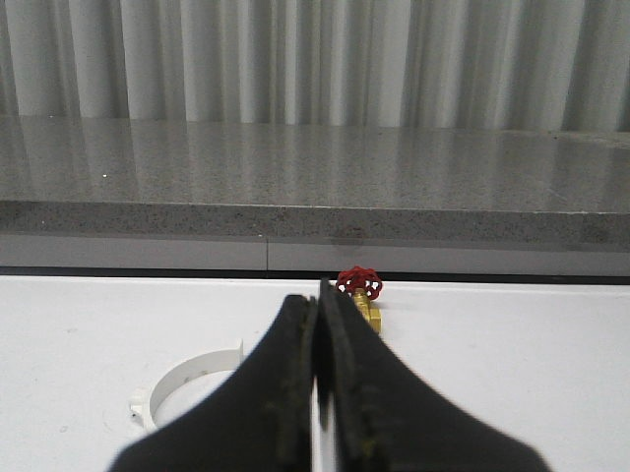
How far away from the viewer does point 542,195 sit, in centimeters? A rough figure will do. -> It's roughly 60 cm from the lens.
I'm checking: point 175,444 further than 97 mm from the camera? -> no
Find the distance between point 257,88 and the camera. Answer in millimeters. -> About 1024 mm.
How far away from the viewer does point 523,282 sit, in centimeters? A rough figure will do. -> Looks like 59 cm.
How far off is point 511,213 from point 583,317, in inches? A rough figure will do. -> Close to 5 in.
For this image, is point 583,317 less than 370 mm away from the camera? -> no
